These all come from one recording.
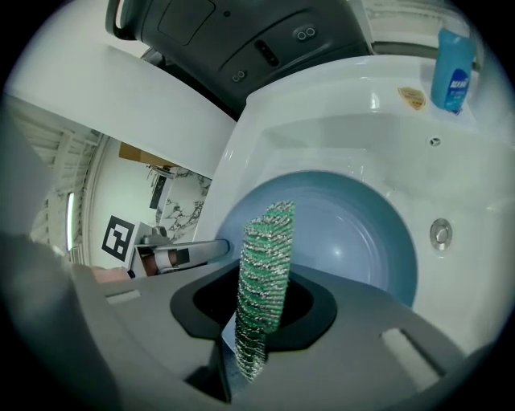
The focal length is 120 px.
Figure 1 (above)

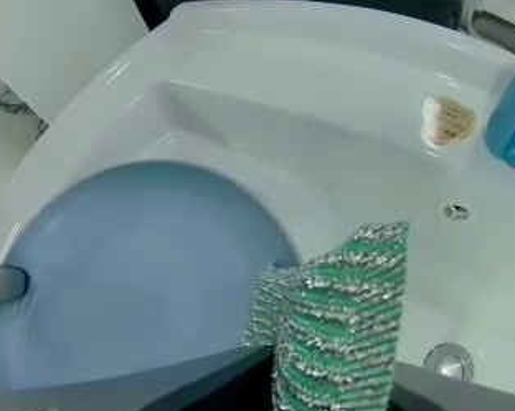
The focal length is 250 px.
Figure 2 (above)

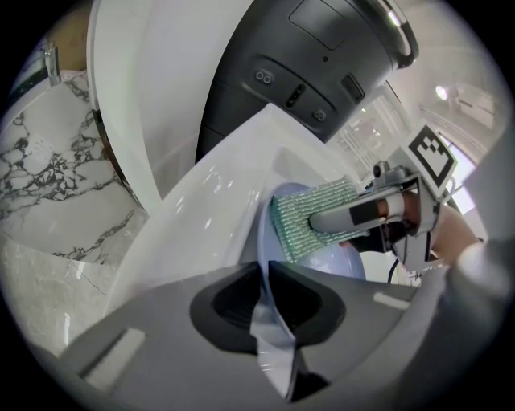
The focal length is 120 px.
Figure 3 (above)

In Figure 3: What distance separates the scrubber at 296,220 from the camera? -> Roughly 14.2 cm.
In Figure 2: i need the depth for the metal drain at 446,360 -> About 18.0 cm from the camera.
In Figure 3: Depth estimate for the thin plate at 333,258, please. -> The thin plate at 333,258 sits about 19.2 cm away.
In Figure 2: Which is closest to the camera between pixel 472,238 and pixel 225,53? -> Pixel 472,238 is the nearer one.
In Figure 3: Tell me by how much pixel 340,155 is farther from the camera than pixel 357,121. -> Around 17.1 cm deeper.
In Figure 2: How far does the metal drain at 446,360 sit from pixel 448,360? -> Somewhere around 0.2 cm.
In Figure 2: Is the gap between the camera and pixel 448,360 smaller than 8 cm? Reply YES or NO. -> NO.
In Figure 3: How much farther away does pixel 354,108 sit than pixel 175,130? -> Just about 5.5 cm.
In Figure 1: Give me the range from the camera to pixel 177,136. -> 31.7 cm or so.
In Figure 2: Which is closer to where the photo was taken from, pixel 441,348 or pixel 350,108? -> The closer one is pixel 350,108.
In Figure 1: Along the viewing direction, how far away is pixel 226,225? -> The camera is 19.6 cm from pixel 226,225.
